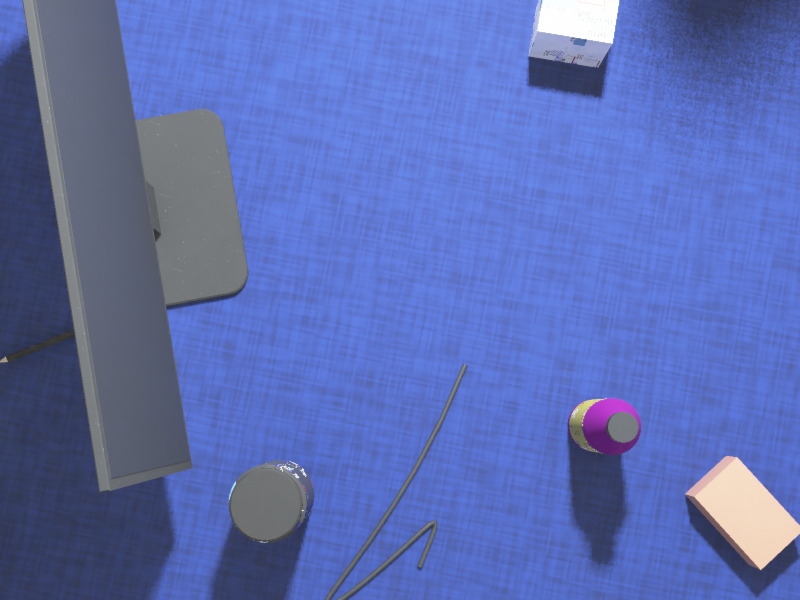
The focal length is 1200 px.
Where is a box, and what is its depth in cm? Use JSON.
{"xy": [573, 30], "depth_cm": 131.4}
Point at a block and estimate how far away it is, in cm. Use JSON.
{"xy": [744, 512], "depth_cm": 131.6}
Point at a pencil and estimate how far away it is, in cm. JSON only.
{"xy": [38, 346], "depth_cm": 136.6}
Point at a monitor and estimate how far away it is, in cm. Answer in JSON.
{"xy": [124, 232], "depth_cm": 111.3}
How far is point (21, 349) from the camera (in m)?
1.373
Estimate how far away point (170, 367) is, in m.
1.225
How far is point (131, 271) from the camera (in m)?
1.113
